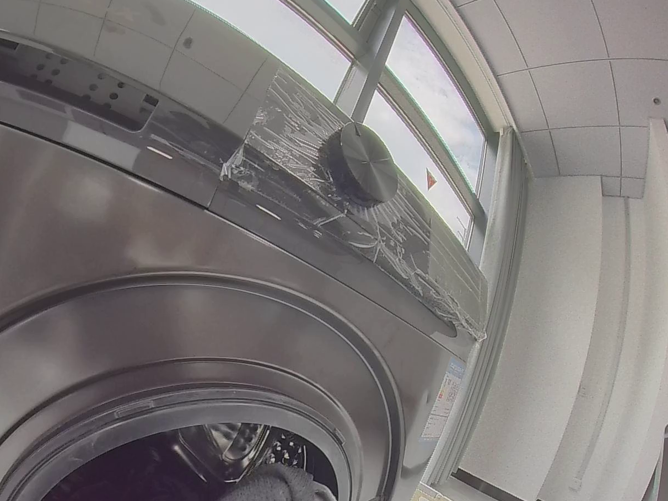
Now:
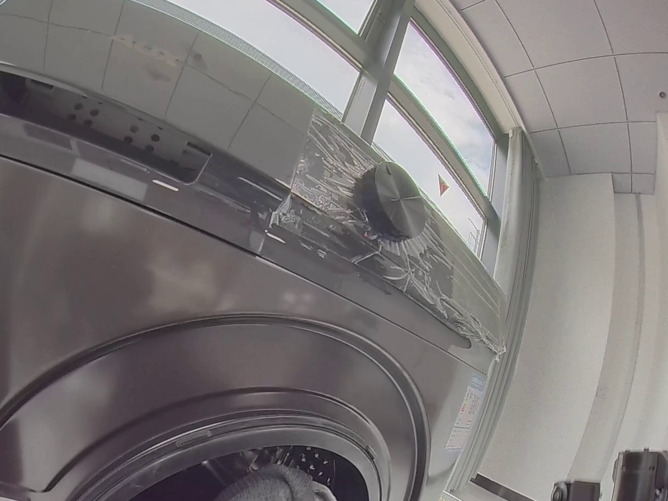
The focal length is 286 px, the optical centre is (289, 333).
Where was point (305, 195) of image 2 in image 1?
[262, 148]
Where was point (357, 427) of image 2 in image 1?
[324, 409]
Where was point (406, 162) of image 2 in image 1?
[394, 154]
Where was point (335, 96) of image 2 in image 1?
[325, 85]
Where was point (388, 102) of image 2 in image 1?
[378, 94]
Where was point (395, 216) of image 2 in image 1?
[363, 177]
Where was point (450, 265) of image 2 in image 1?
[426, 239]
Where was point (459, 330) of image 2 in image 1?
[437, 310]
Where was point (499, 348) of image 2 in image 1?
[479, 334]
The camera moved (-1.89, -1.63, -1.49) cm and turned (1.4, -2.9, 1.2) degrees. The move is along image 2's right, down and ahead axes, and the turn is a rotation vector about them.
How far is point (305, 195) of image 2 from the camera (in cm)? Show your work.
Match in image 1: (262, 148)
Lens distortion: too large to triangulate
Estimated depth: about 15.4 cm
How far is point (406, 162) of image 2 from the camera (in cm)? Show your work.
Match in image 1: (394, 154)
Lens distortion: too large to triangulate
Estimated depth: about 126.8 cm
